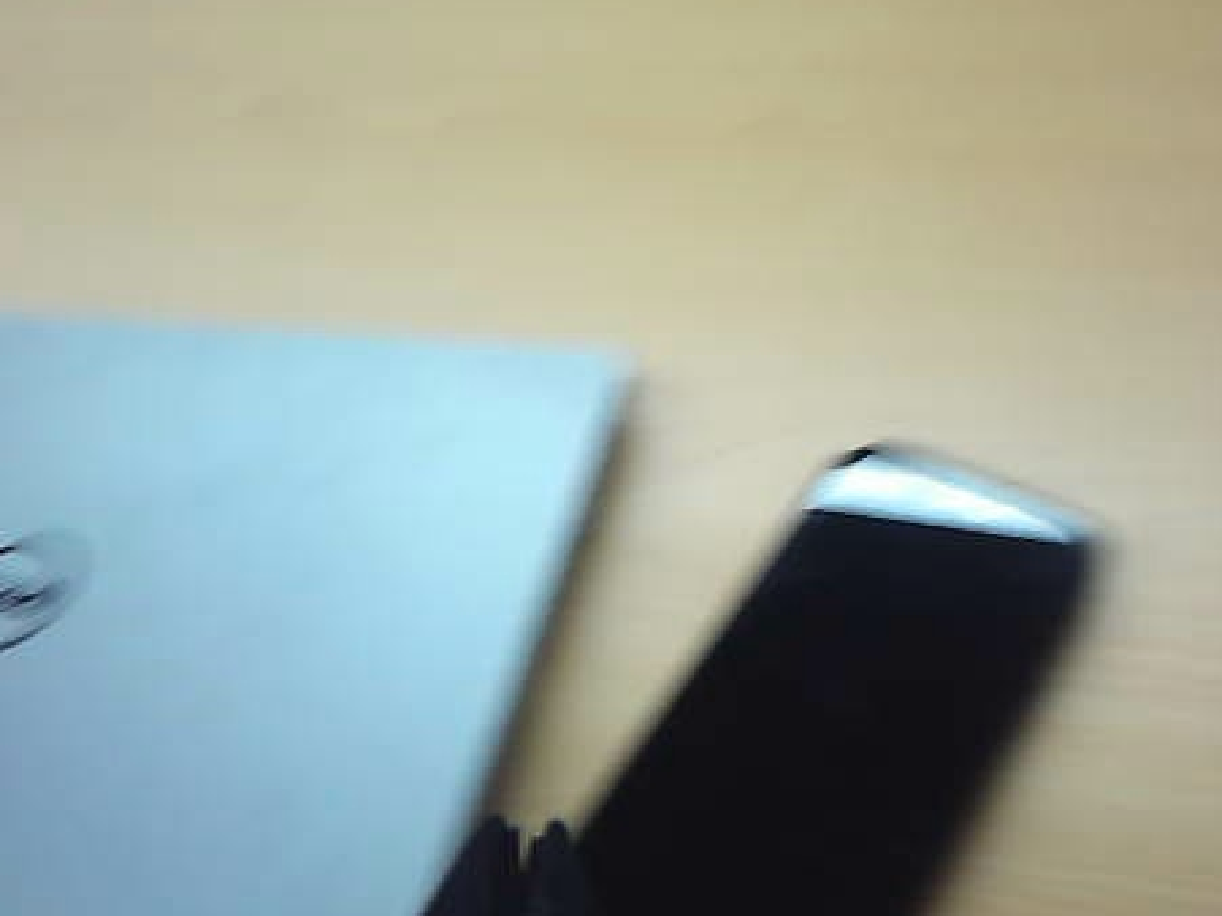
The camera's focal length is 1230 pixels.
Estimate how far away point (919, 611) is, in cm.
32.6
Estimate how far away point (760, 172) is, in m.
0.479
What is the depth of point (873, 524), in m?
0.346
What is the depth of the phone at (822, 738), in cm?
30.1
